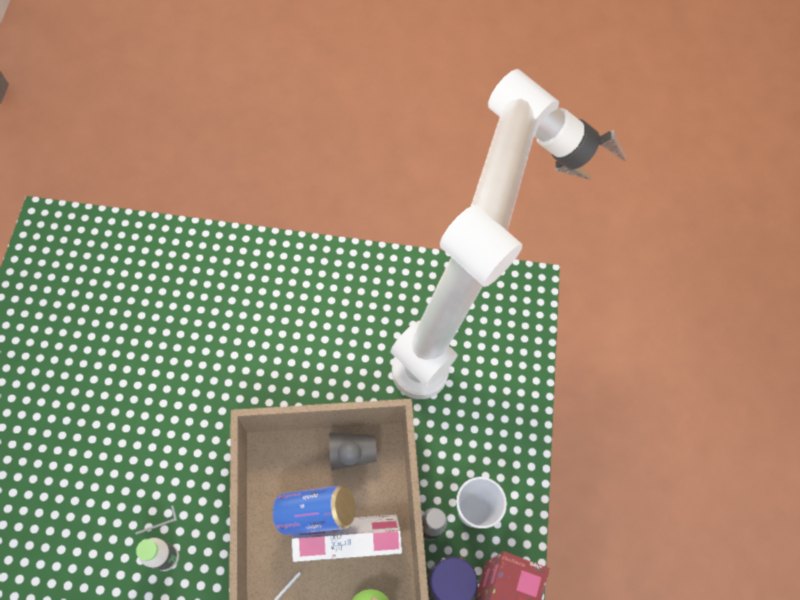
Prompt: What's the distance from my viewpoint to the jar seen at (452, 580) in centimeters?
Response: About 120 cm.

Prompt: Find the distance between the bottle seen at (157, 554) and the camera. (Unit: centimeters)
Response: About 121 cm.

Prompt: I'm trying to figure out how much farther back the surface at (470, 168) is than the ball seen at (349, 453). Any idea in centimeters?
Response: About 116 cm.

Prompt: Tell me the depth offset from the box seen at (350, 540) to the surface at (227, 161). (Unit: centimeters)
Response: About 118 cm.

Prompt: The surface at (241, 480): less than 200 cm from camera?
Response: Yes.

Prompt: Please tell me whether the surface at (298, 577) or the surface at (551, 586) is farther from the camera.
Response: The surface at (551, 586).

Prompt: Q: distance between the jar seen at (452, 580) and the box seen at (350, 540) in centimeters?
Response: About 17 cm.

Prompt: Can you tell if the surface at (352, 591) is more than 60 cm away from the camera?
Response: Yes.

